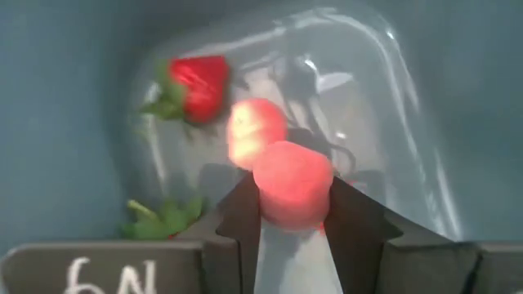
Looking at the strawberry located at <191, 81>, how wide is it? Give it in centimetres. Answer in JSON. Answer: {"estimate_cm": 3.2}
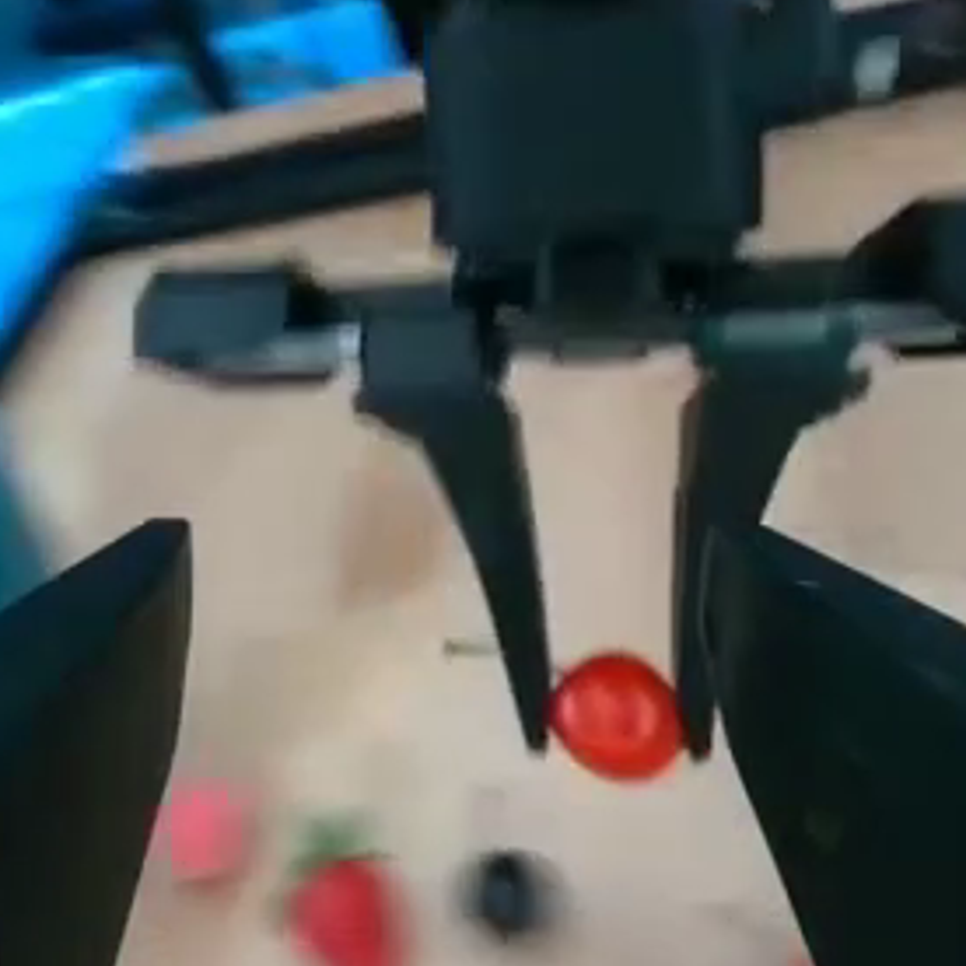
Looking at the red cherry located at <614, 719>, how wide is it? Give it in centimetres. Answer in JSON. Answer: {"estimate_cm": 2.4}
